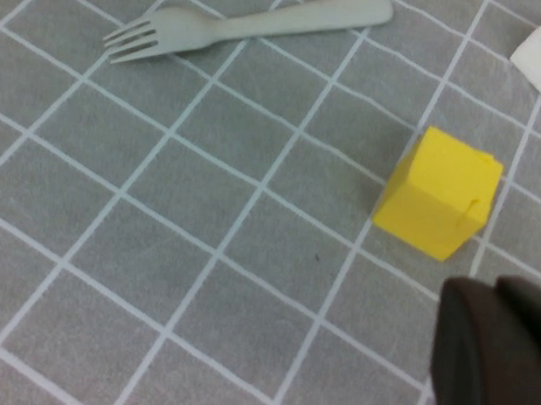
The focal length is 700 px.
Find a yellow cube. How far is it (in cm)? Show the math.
Pixel: (438, 193)
Edge pixels: (415, 246), (465, 145)
Apparent span = √((465 - 415)² + (246 - 145)²) = 113 px
Physical span ≈ 4.9 cm
Distance from the camera = focal length × physical span / apparent span = 700 × 4.9 / 113 = 30.4 cm
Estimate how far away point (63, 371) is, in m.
0.253
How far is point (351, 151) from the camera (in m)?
0.330
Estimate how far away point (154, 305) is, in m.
0.272
